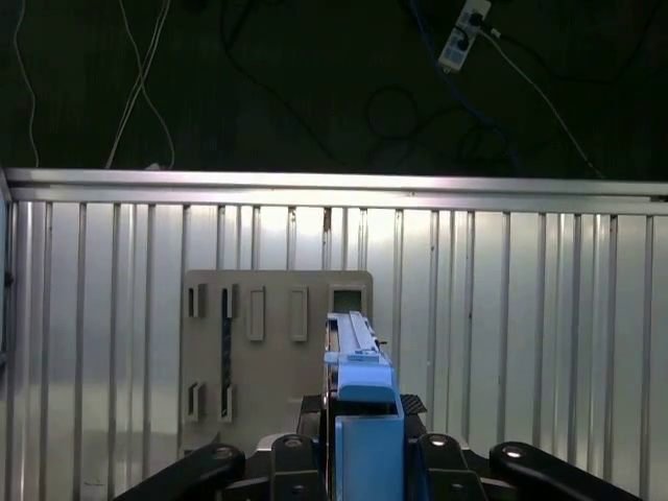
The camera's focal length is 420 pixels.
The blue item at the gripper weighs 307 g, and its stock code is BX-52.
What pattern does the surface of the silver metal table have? Parallel straight grooves
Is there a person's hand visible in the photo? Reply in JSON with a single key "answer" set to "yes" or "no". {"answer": "no"}
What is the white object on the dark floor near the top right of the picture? It is a power strip with plugs in it.
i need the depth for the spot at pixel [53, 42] About 1.326 m.
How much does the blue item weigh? 307 g
